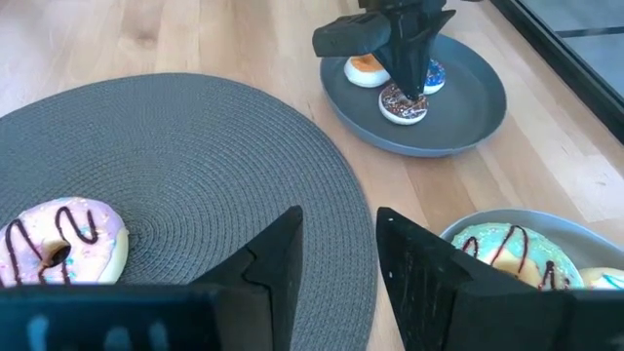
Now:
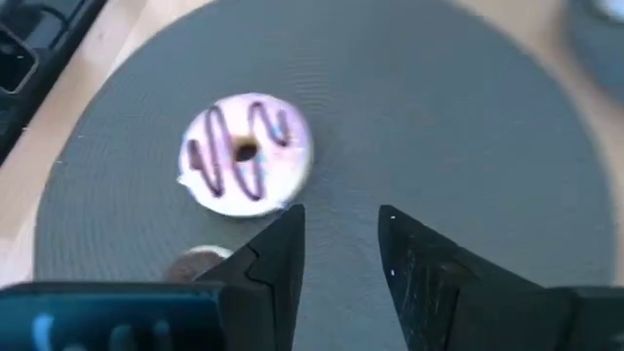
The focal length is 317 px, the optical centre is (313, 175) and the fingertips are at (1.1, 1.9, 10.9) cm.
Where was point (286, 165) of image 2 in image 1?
[95, 261]
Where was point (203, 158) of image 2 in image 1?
[3, 275]
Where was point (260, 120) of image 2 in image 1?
[68, 223]
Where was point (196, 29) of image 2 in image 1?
out of view
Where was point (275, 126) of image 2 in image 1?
[82, 226]
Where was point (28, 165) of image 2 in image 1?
out of view
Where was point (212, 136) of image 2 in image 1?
[13, 250]
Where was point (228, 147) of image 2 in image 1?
[33, 257]
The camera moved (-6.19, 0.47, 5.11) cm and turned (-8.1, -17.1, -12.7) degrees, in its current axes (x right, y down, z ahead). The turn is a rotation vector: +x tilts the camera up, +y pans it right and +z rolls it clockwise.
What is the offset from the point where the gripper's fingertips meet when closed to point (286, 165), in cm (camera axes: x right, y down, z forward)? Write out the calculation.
In image 1: (95, 261)
Lens distortion: small
Without the rotation = (95, 261) rotated by (8.1, 17.1, 12.7) degrees = (209, 173)
Disparity in x = 209 - 286 = -77 px
Pixels from centre = 209 - 313 = -104 px
Depth = (focal length * move right - pixels from centre * move ahead) / disparity = (317 * (-6.19) - (-104) * 5.11) / (-77) = (-1962.23 - (-531.44)) / (-77) = -1430.79 / (-77) = 18.6 cm
Right of the camera = (x - centre x) * depth / focal length = (286 - 313) * 18.6 / 317 = -1.6 cm
Down from the camera = (y - centre y) * depth / focal length = (165 - 175) * 18.6 / 317 = -0.6 cm
From the fingertips = (right, down, depth) - fingertips = (-1.6, -0.6, 18.6) - (1.1, 1.9, 10.9) = (-2.7, -2.5, 7.7) cm
Between the fingers? no
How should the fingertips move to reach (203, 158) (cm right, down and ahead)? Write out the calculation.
In image 1: (3, 275)
Lens distortion: small
Without the rotation = (3, 275) rotated by (8.1, 17.1, 12.7) degrees = (146, 167)
Disparity in x = 146 - 203 = -57 px
Pixels from centre = 146 - 313 = -167 px
Depth = (focal length * move right - pixels from centre * move ahead) / disparity = (317 * (-6.19) - (-167) * 5.11) / (-57) = (-1962.23 - (-853.37)) / (-57) = -1108.86 / (-57) = 19.5 cm
Right of the camera = (x - centre x) * depth / focal length = (203 - 313) * 19.5 / 317 = -6.8 cm
Down from the camera = (y - centre y) * depth / focal length = (158 - 175) * 19.5 / 317 = -1.0 cm
From the fingertips = (right, down, depth) - fingertips = (-6.8, -1.0, 19.5) - (1.1, 1.9, 10.9) = (-7.9, -2.9, 8.6) cm
Between the fingers? no
